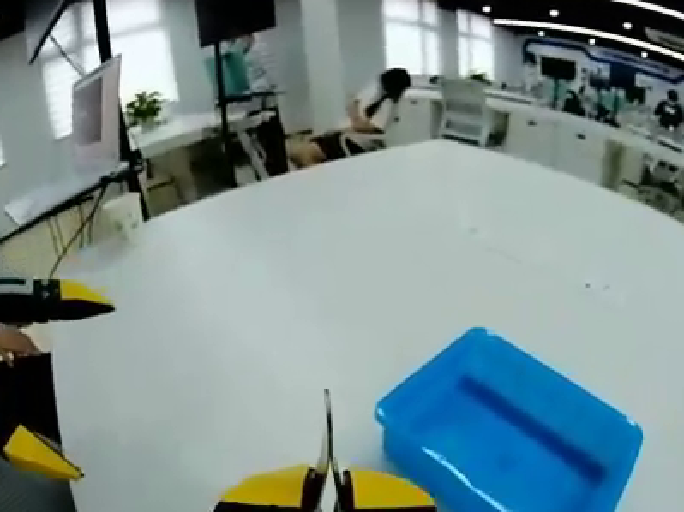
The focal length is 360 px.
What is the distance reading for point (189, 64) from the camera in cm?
375.6

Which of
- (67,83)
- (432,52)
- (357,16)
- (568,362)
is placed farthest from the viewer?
(432,52)

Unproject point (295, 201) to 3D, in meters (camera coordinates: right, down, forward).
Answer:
(-0.087, -0.105, 0.680)

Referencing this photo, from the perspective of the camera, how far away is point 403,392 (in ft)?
0.747

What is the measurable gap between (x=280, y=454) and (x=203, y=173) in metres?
2.615

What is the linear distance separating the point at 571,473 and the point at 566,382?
0.241 feet

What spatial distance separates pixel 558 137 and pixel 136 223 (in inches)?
101.46

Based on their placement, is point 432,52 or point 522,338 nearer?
point 522,338

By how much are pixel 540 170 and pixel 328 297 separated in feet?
2.544

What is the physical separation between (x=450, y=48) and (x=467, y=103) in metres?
3.656

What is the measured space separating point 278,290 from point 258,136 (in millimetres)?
2272

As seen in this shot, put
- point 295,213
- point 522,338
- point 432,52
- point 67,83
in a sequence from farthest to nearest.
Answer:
point 432,52, point 67,83, point 295,213, point 522,338

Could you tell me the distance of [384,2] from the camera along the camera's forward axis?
14.831 feet

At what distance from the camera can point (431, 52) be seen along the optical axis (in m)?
5.234

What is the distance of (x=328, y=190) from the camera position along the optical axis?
72.0 cm

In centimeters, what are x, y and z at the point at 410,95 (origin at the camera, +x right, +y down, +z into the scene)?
(62.4, -146.4, 301.7)

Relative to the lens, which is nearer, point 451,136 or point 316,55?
point 451,136

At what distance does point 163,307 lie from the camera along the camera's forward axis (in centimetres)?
40.2

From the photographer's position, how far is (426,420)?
25.5cm

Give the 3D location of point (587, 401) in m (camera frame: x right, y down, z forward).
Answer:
(0.179, 0.099, 0.202)

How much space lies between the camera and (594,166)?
6.559 ft

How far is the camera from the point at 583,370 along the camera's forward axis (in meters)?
0.285
